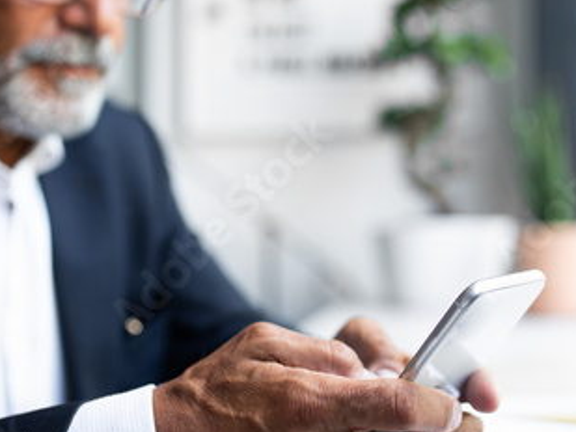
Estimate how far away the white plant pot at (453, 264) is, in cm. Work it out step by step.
Opposite edges: (377, 246), (516, 246)
Actual span ≈ 28.7 cm
Span in the image = 516 − 377 = 139 px
Focal length ≈ 740 px
Distance = focal length × actual span / span in the image = 740 × 28.7 / 139 = 152.8 cm
